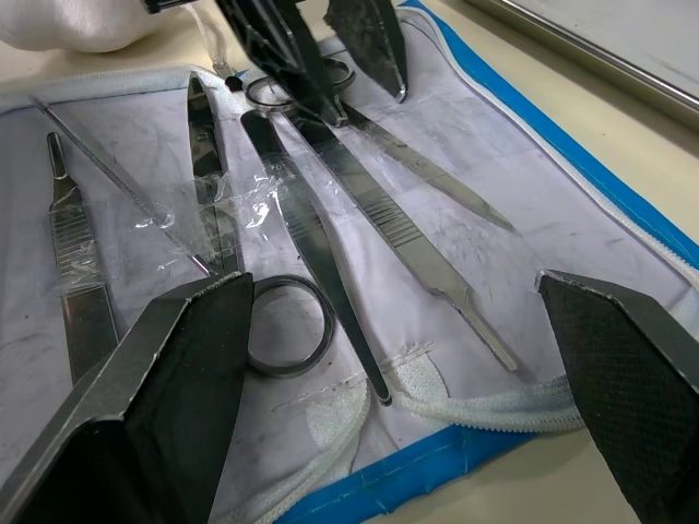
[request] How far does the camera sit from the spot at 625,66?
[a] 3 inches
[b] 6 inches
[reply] b
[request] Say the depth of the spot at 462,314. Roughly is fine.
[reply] 4 inches
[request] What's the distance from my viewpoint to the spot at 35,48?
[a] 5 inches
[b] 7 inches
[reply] b
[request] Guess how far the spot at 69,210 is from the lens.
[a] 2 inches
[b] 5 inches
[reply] b
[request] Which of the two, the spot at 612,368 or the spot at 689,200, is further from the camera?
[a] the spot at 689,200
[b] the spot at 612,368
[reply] a
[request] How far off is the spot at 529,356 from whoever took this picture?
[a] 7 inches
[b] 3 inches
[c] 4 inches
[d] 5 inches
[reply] c
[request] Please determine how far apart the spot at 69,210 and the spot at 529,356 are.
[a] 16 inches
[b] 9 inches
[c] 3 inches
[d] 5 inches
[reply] d
